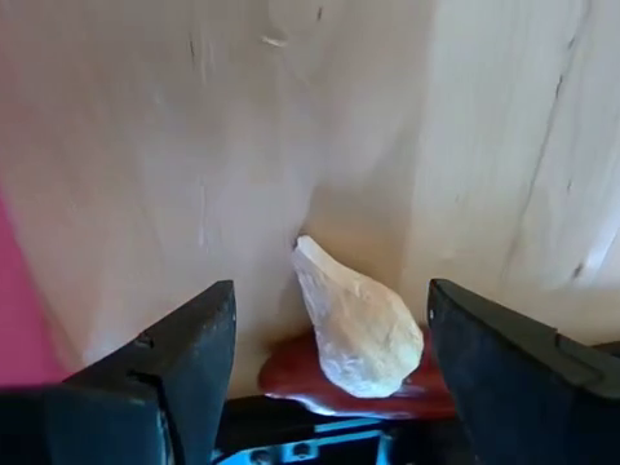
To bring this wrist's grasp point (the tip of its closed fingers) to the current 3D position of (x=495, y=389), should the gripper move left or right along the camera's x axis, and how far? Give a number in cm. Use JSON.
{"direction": "right", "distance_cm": 2.8}

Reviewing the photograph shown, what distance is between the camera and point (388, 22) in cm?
12.0

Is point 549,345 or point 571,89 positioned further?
point 571,89

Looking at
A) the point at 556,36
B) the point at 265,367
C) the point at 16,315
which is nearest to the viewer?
the point at 556,36

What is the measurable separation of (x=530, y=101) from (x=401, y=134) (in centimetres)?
4.4

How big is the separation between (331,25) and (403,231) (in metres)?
0.082

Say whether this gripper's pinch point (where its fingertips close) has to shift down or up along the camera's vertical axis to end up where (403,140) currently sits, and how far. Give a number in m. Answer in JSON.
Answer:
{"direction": "up", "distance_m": 0.050}

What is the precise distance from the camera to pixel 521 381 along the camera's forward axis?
0.069 metres

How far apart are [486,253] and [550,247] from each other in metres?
0.030

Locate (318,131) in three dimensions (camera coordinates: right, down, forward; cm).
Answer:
(0.3, -3.3, 13.6)

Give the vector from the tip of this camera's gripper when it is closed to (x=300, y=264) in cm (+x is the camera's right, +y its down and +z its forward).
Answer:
(-0.9, -0.6, 5.5)

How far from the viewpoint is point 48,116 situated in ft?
0.392

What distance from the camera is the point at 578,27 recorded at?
0.130 metres

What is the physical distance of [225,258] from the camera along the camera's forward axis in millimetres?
161

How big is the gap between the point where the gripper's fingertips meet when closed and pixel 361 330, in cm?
5.0

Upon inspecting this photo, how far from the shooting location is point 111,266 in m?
0.154

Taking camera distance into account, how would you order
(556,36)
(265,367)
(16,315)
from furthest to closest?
1. (265,367)
2. (16,315)
3. (556,36)

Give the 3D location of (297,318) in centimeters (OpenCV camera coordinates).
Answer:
(-0.6, 3.8, 18.7)

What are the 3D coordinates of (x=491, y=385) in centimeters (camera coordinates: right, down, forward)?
(3.3, 2.8, 7.8)

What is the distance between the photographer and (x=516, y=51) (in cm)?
13.1

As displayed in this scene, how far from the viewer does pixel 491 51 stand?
13.0 centimetres

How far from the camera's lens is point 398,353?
155mm

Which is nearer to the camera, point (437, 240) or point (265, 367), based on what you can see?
point (437, 240)

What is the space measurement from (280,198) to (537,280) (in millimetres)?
129

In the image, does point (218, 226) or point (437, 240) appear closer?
point (218, 226)

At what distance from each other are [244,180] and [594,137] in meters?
0.127

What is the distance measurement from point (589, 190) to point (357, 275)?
9.8 centimetres
